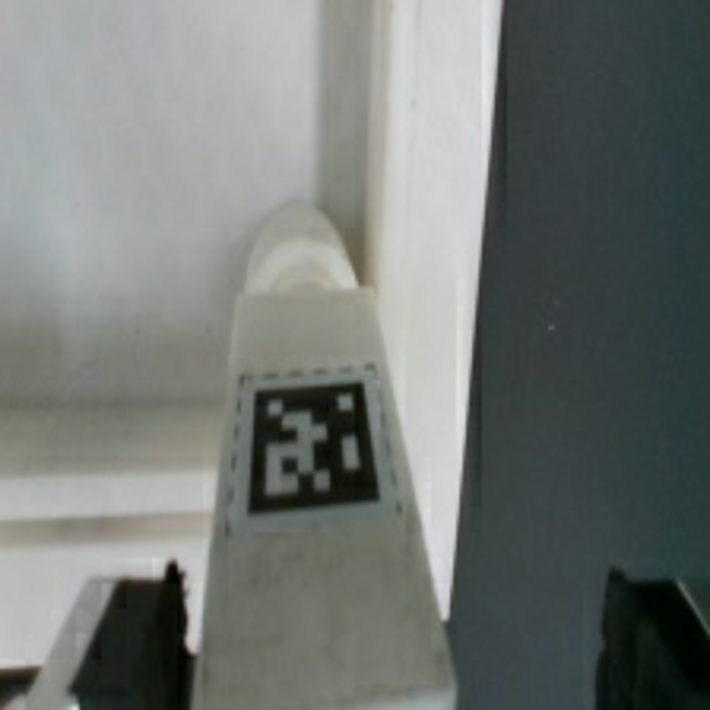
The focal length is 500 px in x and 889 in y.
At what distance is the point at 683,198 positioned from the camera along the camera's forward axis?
0.562 feet

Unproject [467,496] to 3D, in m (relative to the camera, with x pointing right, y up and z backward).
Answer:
(0.038, -0.029, -0.179)

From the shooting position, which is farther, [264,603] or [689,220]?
[689,220]

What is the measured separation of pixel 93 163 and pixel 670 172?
179 mm

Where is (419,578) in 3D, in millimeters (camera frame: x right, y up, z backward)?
(8, -18, -69)

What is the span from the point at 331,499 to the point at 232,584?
1.6 centimetres

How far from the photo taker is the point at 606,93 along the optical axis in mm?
160

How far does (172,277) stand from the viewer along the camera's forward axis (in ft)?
0.472

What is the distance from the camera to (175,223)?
0.141 meters

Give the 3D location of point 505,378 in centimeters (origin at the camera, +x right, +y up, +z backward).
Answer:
(5.0, -0.6, -17.3)

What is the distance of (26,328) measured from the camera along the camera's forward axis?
140 mm

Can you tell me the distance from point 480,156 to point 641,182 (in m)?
0.076

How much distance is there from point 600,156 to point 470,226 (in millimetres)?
63

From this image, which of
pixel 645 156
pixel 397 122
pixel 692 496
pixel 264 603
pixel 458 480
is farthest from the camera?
pixel 692 496

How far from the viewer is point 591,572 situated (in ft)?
0.638

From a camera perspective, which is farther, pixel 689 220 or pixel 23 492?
pixel 689 220

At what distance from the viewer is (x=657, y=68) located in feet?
0.528

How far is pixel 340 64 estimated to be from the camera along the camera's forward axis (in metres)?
0.141

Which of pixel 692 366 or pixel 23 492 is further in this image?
pixel 692 366

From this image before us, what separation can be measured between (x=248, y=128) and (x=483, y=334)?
0.276 feet

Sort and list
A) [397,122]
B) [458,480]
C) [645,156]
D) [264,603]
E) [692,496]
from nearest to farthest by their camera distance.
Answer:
[264,603] → [397,122] → [458,480] → [645,156] → [692,496]

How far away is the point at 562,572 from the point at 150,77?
17.0cm

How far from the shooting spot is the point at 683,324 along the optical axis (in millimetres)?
181
